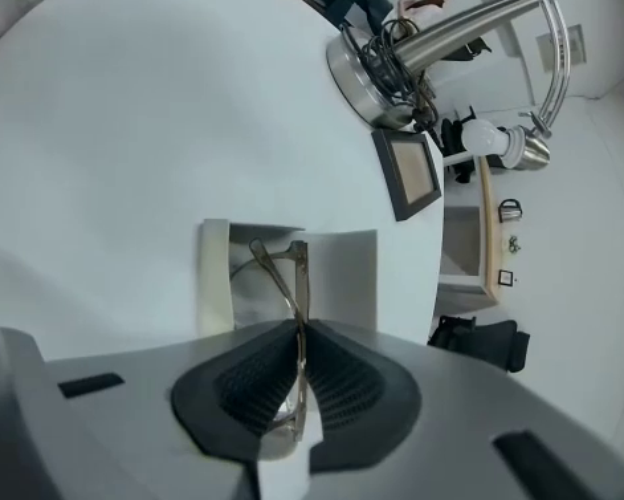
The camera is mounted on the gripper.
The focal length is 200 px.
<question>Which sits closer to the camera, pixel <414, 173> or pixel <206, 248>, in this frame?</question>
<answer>pixel <206, 248></answer>
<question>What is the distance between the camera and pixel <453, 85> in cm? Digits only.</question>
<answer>155.4</answer>
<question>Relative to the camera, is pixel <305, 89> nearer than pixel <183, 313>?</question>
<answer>No.</answer>
